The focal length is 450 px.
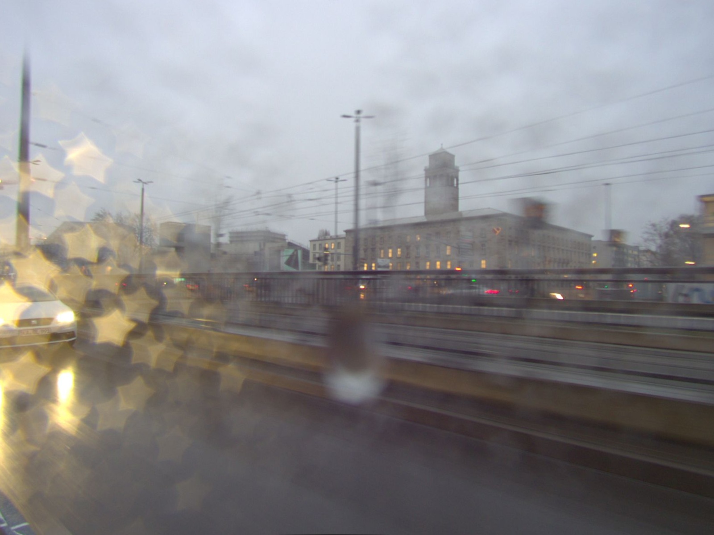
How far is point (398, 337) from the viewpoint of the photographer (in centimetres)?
1204

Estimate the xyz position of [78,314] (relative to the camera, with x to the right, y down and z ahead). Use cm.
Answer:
(-786, 128, 1223)

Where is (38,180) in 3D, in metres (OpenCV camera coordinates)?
(-14.83, -3.93, 20.04)

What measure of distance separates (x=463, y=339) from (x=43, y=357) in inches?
367

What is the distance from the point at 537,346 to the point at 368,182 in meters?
8.76

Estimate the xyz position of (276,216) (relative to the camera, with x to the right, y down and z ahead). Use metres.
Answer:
(-5.51, -3.37, 30.19)

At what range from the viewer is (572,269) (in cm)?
8027

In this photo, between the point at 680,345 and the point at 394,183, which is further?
the point at 394,183

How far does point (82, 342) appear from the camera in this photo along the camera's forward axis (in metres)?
9.82

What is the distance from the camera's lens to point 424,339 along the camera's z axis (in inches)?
459

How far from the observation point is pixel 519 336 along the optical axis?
10.1 metres

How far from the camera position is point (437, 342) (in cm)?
1130

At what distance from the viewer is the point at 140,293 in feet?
32.8

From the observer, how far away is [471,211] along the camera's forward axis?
46.9m

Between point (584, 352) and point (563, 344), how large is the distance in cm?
41

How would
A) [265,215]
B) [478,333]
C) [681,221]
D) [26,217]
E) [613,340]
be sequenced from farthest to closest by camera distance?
[681,221], [265,215], [26,217], [478,333], [613,340]

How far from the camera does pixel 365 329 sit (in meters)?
12.9

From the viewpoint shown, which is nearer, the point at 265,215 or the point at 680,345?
the point at 680,345

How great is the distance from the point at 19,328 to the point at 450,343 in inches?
377

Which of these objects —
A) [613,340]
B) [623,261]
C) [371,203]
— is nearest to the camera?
[613,340]

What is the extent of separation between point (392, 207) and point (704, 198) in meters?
35.0

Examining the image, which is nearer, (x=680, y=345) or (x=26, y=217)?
(x=680, y=345)

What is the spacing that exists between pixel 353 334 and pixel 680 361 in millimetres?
7680
